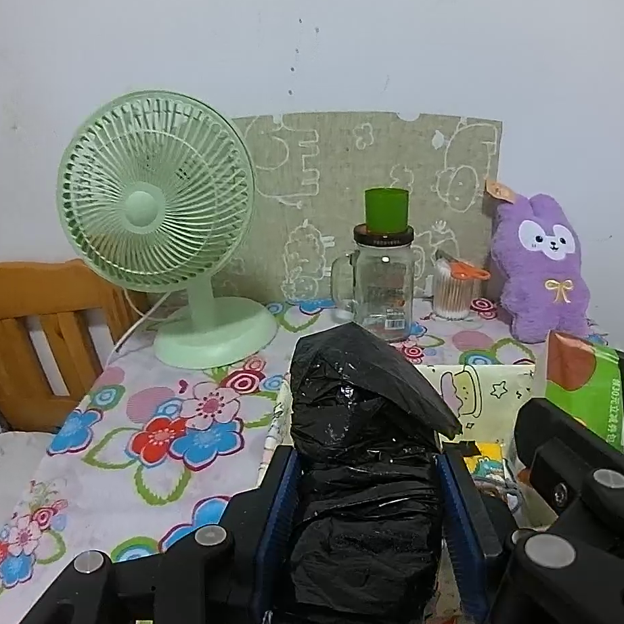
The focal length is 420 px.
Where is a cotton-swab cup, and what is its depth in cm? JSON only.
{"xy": [451, 290], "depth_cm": 56.5}
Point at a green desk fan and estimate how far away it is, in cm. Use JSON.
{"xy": [164, 223], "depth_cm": 34.9}
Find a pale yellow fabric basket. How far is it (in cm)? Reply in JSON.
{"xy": [495, 385], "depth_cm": 30.8}
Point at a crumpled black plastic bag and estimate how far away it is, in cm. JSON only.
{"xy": [366, 486], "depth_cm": 10.1}
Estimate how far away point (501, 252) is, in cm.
54.9
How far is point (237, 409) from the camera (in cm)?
41.5
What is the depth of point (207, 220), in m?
0.365
